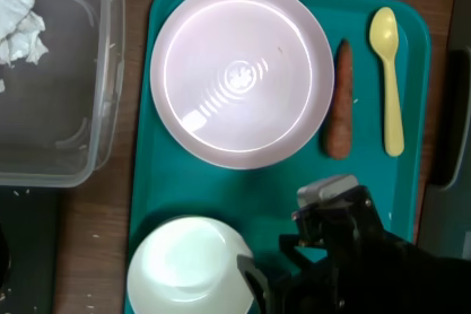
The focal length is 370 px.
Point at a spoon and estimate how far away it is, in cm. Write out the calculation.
Position in the image: (382, 32)
Edge pixels: (382, 8), (390, 155)
Apparent size = sqrt((390 - 382)**2 + (155 - 8)**2) = 147 px
Actual size ~ 15.8 cm
Depth = focal length * actual size / apparent size = 370 * 15.8 / 147 = 39.8 cm
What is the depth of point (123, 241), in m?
0.374
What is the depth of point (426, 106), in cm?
41.1
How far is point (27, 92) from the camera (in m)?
0.360
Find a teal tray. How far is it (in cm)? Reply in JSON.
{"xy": [181, 185], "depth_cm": 37.7}
